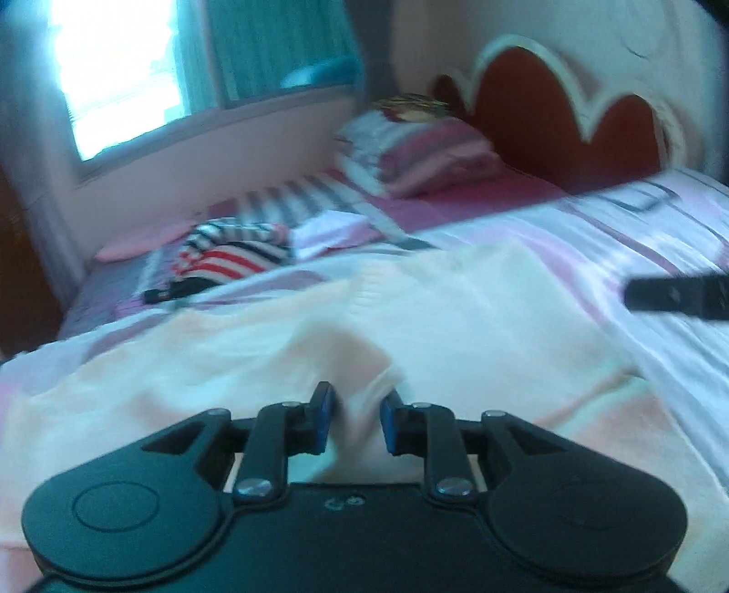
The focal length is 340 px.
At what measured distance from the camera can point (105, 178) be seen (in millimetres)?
1244

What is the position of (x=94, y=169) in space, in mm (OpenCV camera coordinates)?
(-1324, -713, 1228)

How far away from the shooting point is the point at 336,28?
1.444 meters

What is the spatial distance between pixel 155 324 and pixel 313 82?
183.2cm

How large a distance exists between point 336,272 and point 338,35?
193.7cm

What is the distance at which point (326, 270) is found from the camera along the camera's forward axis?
12.07 inches

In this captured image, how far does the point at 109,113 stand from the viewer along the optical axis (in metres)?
1.219

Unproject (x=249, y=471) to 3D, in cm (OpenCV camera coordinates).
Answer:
(-2.4, 3.6, 6.7)

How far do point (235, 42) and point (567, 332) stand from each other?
1.939 metres

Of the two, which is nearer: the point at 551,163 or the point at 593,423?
the point at 593,423

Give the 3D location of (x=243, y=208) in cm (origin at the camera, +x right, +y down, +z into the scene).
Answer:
(-49.1, -44.4, 137.7)

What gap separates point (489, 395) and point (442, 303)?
3.32 inches

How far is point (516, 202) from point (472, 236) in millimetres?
881

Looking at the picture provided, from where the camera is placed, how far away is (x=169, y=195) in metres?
1.434

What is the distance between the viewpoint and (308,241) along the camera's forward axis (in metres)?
0.902

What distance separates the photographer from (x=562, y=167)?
1.034m

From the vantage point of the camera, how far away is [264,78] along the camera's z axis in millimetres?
1484

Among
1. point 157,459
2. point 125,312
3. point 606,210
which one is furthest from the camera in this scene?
point 125,312

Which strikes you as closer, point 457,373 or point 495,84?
point 457,373

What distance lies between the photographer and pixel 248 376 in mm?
207

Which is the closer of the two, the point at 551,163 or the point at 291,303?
the point at 291,303

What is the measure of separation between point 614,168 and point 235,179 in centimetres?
163.2

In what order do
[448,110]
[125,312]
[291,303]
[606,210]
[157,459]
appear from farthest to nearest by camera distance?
[448,110] > [125,312] > [606,210] > [291,303] > [157,459]
